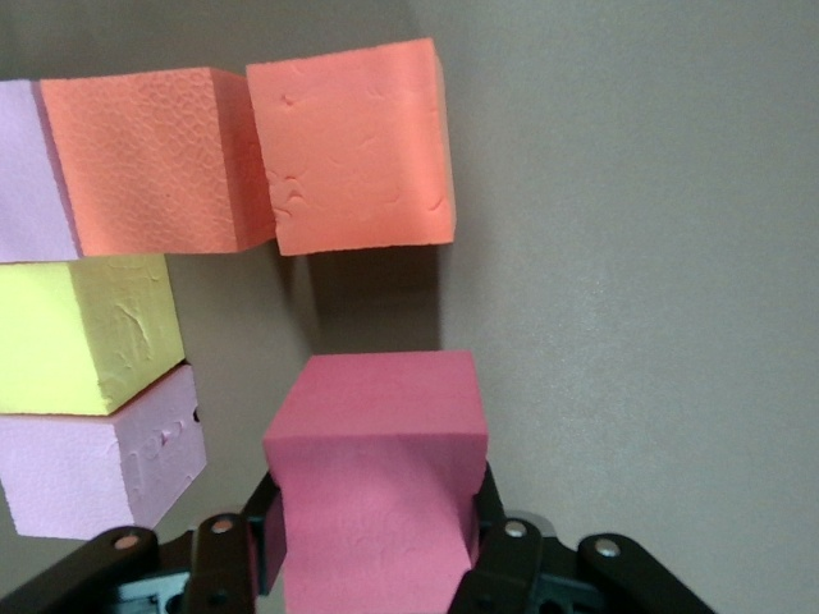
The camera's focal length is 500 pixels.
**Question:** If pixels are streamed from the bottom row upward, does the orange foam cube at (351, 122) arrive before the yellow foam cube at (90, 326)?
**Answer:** no

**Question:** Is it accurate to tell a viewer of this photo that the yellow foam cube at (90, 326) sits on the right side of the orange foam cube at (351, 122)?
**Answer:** no

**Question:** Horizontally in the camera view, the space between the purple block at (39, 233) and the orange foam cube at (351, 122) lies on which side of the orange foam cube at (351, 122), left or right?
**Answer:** left

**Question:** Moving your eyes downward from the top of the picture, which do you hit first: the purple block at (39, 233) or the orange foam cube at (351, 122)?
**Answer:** the orange foam cube

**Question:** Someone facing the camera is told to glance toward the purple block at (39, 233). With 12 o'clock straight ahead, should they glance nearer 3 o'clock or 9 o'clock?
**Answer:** 3 o'clock

